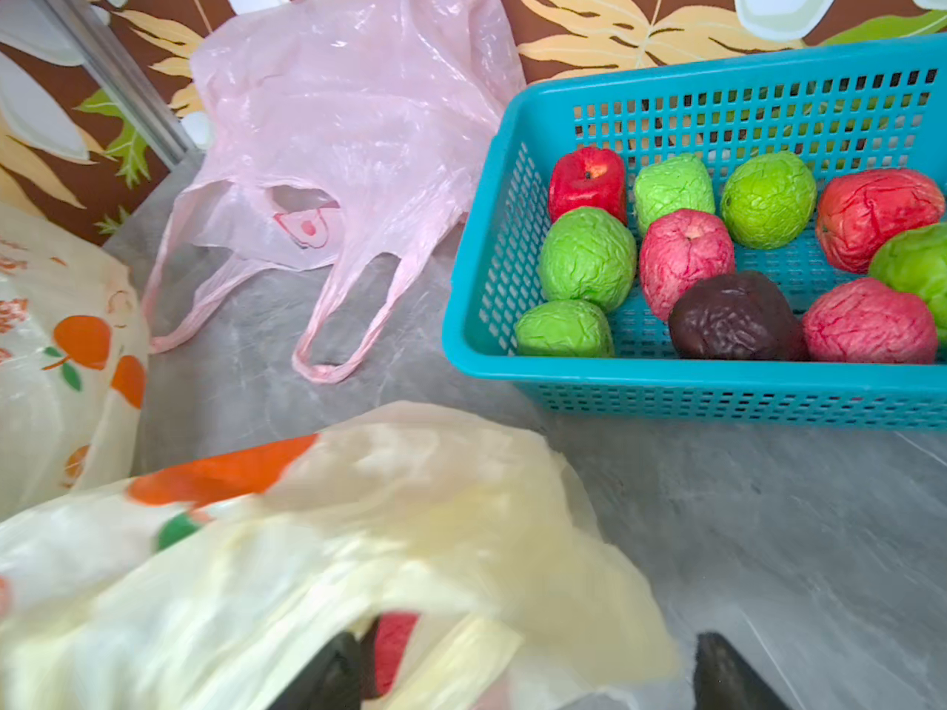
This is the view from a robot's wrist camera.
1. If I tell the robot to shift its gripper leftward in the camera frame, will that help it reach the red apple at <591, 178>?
no
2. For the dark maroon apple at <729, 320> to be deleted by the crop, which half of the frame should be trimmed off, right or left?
right
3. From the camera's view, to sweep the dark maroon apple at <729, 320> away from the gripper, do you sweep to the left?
no
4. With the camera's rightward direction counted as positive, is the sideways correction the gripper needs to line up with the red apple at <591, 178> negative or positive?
positive
